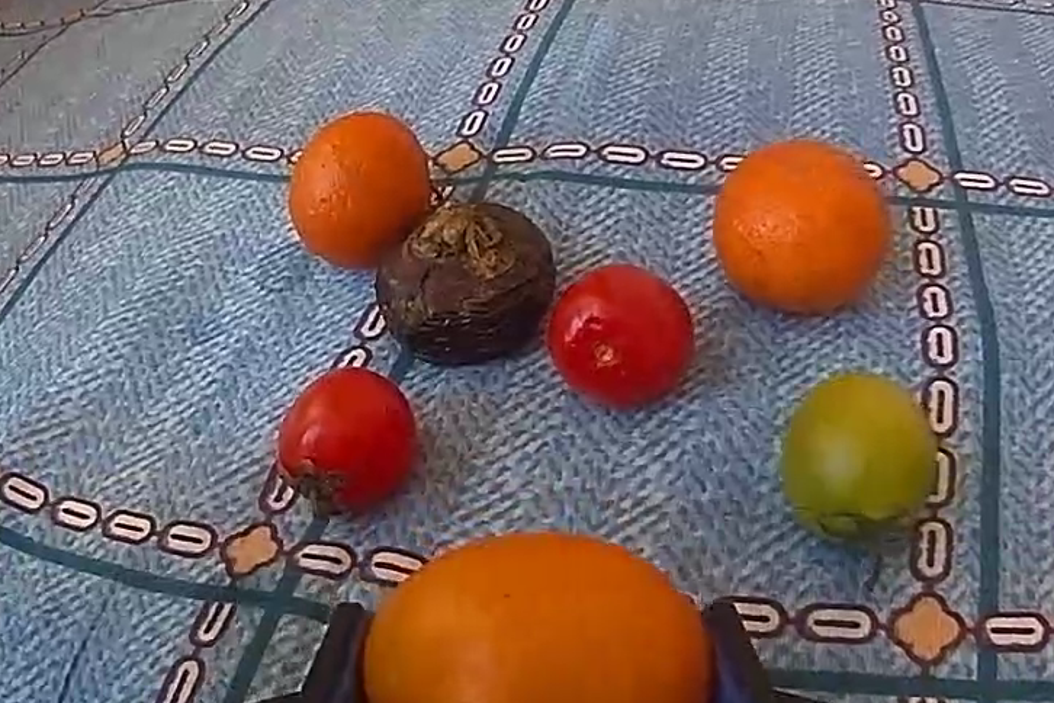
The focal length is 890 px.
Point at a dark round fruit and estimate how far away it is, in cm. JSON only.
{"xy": [468, 279], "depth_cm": 18.4}
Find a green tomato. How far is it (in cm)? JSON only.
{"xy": [855, 453], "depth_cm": 13.8}
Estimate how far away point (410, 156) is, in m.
0.203
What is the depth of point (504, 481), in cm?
17.2
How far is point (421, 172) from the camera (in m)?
0.205
